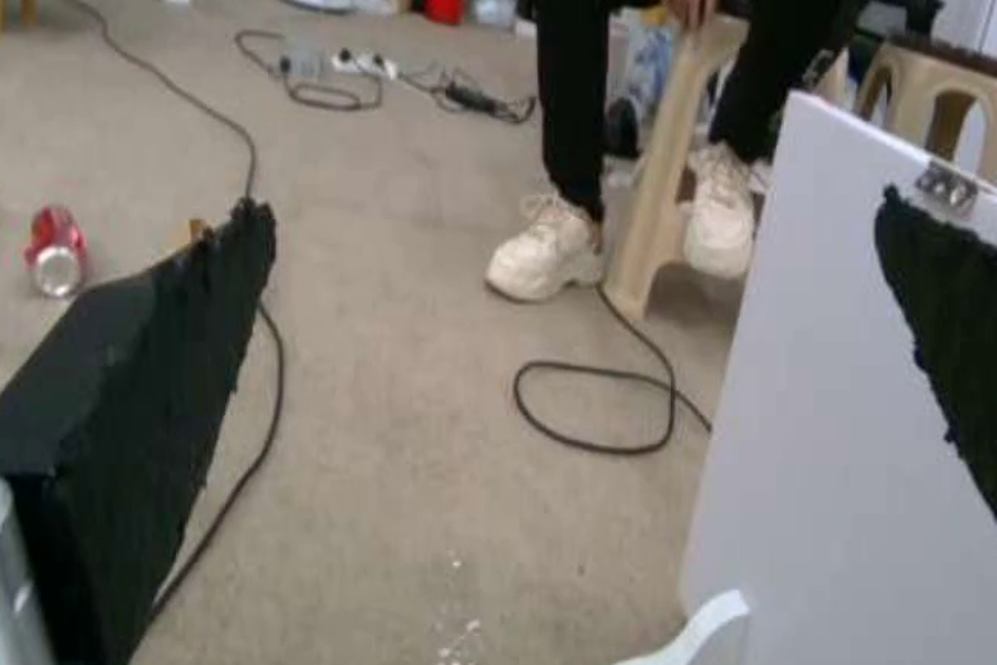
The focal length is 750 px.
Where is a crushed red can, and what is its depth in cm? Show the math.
Location: (57, 256)
Opposite edges: (55, 206), (55, 296)
Size in pixels = 296 - 206 = 90 px
Real size ≈ 11.7 cm
Distance = focal length * real size / size in pixels = 750 * 11.7 / 90 = 97.5 cm
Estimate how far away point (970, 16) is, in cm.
314.6
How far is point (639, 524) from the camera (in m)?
0.85
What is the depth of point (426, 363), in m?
1.04
